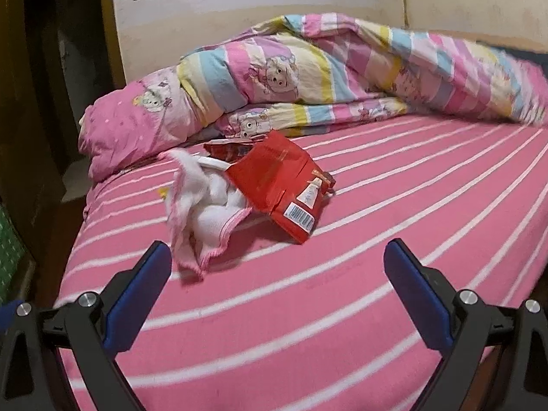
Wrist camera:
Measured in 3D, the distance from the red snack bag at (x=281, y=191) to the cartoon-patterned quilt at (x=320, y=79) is 16.9 inches.
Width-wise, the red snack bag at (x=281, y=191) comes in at 5.0 inches.
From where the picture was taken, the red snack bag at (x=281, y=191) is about 14.2 inches away.
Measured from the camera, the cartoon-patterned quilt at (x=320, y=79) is 26.6 inches away.
